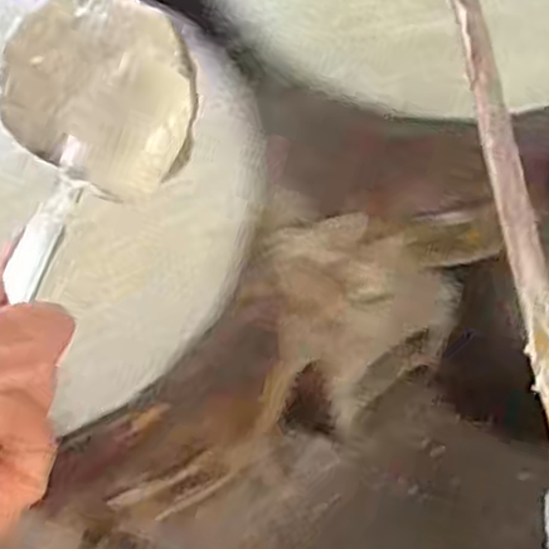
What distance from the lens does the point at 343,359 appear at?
1.112 meters

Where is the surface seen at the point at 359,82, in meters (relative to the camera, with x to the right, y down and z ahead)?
(0.068, -0.154, 0.713)

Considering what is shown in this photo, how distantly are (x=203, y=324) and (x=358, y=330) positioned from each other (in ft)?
1.533

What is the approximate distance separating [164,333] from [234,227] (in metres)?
0.091

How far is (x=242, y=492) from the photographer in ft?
4.642

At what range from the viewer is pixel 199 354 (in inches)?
25.76

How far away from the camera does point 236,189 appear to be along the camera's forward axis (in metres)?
0.665

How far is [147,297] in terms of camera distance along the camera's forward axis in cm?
64.6

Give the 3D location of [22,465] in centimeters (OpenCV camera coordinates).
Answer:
(-8.9, 6.7, 33.0)

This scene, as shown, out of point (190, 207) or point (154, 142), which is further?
point (190, 207)

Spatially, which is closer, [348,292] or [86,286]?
[86,286]

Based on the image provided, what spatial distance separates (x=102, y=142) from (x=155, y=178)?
3.2 centimetres

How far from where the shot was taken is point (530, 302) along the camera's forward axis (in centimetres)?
35.9

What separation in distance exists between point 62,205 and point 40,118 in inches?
2.09

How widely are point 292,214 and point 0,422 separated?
26.18 inches

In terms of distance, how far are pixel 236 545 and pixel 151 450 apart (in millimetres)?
702

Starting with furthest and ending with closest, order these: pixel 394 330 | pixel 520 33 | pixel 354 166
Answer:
pixel 394 330 → pixel 354 166 → pixel 520 33

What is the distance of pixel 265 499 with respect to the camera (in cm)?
142.3

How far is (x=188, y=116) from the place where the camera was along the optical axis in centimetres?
46.6

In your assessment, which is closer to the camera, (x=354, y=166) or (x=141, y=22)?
(x=141, y=22)

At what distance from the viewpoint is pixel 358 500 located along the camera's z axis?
4.699ft

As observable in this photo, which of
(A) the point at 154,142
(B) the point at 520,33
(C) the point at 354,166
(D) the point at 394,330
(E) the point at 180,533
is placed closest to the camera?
(A) the point at 154,142

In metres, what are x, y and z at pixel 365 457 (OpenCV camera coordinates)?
(0.145, 0.288, 1.438)
